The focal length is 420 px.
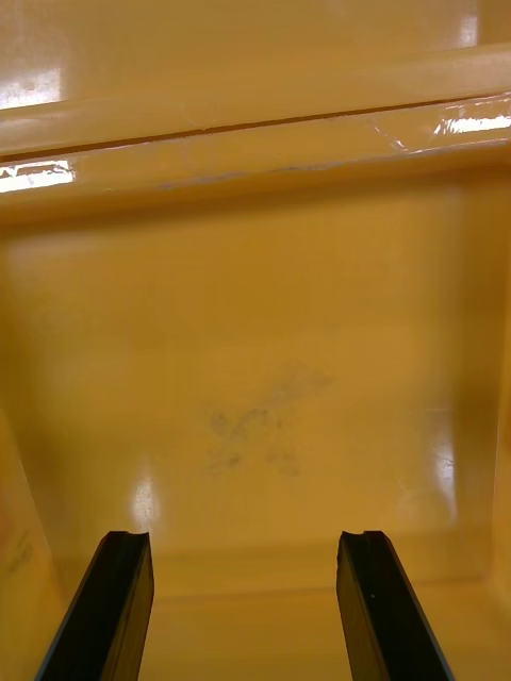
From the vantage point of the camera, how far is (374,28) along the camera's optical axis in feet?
0.637

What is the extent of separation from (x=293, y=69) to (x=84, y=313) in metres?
0.166

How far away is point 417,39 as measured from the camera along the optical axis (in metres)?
0.195

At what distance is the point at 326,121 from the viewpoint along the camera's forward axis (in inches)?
5.83

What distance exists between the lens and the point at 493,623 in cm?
26.8

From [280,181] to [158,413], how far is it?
155 millimetres

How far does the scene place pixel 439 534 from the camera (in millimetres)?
280

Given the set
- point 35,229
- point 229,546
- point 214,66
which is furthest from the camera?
point 229,546

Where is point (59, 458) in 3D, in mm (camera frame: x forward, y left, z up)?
(266, 119, -75)

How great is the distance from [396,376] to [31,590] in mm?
270

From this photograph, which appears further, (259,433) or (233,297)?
(259,433)

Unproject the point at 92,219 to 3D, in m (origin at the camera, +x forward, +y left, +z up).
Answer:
(0.223, 0.082, 0.064)

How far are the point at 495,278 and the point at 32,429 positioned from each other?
0.937ft

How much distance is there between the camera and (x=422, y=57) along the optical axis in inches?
5.64

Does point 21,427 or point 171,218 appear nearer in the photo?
point 171,218

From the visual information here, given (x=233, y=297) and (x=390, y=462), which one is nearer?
(x=233, y=297)

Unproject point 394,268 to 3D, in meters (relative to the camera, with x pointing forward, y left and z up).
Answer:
(0.228, -0.080, 0.039)

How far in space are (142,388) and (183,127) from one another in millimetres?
152

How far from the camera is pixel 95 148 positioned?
0.152 meters

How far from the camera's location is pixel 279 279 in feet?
0.756

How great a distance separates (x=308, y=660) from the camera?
25.6cm

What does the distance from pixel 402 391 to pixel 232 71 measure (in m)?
0.194

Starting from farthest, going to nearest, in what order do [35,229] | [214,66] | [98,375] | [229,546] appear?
[229,546] → [98,375] → [35,229] → [214,66]
